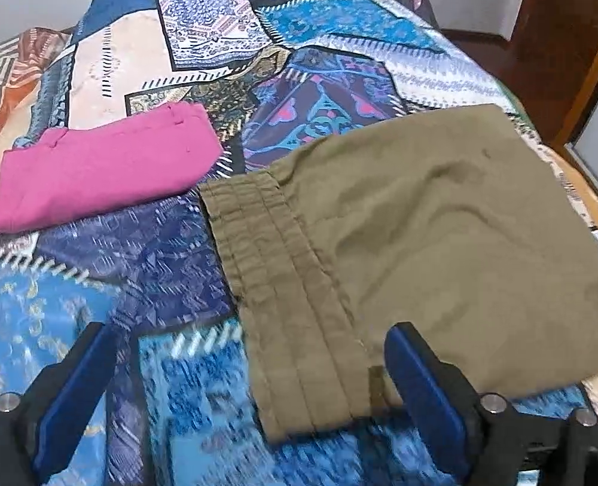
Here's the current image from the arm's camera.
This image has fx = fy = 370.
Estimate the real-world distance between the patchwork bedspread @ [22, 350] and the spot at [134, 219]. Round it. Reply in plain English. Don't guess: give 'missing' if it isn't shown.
Measured point to point, the patchwork bedspread @ [22, 350] and the spot at [134, 219] are 0.14 metres apart.
